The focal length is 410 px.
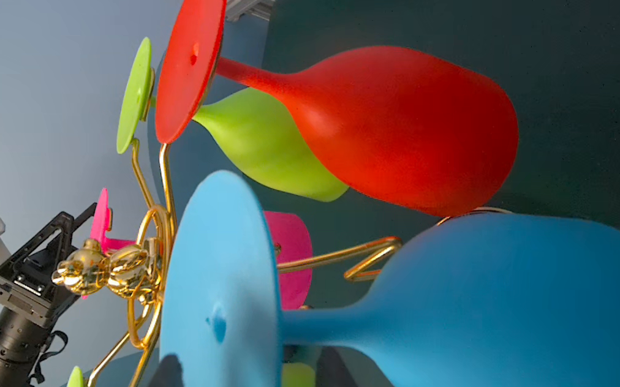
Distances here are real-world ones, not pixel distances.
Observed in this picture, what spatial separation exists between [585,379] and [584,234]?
46mm

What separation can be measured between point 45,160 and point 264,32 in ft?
1.63

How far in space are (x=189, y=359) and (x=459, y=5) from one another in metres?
0.43

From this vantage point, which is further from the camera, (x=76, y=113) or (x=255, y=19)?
(x=255, y=19)

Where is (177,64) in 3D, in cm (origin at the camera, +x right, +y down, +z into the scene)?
(-6.2, -5.6, 17.9)

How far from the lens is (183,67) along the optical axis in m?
0.17

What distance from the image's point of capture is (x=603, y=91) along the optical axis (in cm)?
33.3

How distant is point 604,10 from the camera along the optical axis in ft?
1.10

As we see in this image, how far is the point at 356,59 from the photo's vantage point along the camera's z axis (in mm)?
201

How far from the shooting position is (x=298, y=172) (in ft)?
0.98

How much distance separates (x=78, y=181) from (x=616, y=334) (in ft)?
2.49

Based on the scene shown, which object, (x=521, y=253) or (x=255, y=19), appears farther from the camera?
(x=255, y=19)

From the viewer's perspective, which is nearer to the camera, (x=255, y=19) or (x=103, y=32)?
(x=103, y=32)

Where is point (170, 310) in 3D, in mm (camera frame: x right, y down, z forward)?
(-49, 37, 142)

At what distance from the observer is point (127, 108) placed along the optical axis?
268mm

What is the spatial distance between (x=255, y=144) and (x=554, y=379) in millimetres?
202

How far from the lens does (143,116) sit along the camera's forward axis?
23.8cm

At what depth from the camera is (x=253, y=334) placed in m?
0.10

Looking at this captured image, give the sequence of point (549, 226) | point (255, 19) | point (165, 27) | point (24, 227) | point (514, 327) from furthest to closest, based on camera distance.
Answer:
1. point (255, 19)
2. point (165, 27)
3. point (24, 227)
4. point (549, 226)
5. point (514, 327)

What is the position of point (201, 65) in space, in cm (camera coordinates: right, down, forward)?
(-4.1, -4.6, 14.9)

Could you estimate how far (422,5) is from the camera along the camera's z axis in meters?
0.47

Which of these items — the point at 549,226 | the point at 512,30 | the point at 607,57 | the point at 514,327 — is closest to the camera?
the point at 514,327

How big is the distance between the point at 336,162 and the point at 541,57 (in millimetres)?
255
